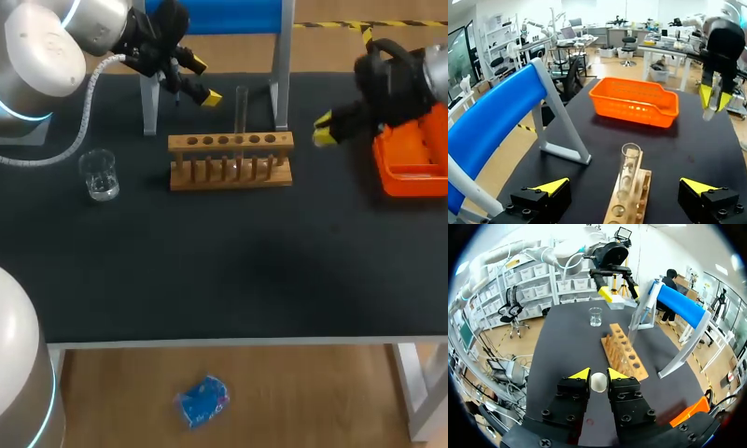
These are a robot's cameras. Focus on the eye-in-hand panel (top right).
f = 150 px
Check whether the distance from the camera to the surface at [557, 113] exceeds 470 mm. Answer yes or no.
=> no
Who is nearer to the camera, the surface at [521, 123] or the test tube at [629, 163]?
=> test tube at [629, 163]
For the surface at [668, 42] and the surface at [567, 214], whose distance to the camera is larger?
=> surface at [668, 42]
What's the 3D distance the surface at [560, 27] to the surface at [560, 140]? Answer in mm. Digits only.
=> 3451
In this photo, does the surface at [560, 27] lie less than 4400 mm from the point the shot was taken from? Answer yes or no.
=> yes
